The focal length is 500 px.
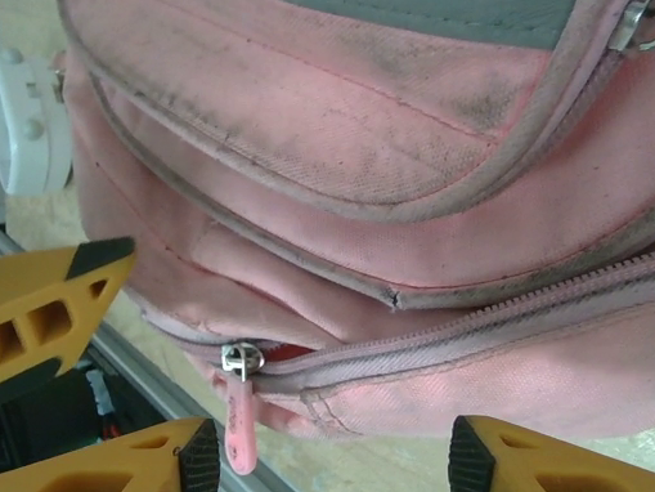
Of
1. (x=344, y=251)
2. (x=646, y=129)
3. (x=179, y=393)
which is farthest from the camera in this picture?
(x=179, y=393)

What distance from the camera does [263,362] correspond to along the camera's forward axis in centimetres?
15.4

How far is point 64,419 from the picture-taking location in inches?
13.81

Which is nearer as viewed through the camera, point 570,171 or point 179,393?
point 570,171

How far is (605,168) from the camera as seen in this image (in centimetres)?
10.2

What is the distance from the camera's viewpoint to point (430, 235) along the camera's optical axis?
4.81 inches

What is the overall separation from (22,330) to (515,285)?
0.421 feet

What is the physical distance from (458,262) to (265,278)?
56 millimetres

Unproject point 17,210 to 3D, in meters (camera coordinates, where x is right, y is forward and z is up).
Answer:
(-0.317, 0.517, 0.036)

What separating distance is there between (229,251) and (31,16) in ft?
1.31

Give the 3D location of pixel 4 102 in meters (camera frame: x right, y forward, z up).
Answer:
(-0.222, 0.349, 0.098)

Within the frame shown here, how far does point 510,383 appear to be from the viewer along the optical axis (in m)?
0.11

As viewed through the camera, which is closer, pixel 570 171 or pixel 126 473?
pixel 126 473

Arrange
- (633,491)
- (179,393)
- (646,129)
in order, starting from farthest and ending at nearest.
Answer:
(179,393) > (646,129) > (633,491)

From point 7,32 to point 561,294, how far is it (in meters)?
0.55

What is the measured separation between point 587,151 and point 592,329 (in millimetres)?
37

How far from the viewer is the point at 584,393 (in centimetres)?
10.9

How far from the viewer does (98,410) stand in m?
0.38

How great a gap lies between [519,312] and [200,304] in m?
0.09

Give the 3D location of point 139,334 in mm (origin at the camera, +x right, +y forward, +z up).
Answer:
(-135, 363, -64)

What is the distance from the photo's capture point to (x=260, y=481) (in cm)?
28.4

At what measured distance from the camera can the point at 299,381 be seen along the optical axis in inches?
5.73
